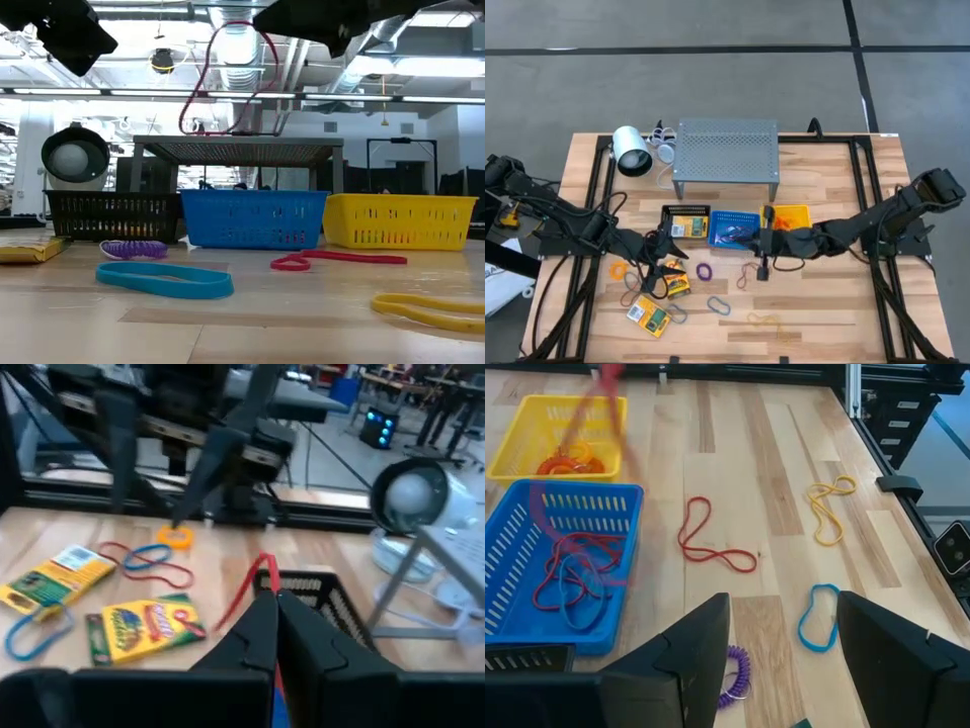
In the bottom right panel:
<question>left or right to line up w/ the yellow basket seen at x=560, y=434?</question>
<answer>left</answer>
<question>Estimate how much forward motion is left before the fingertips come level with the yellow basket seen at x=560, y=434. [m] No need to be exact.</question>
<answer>0.33</answer>
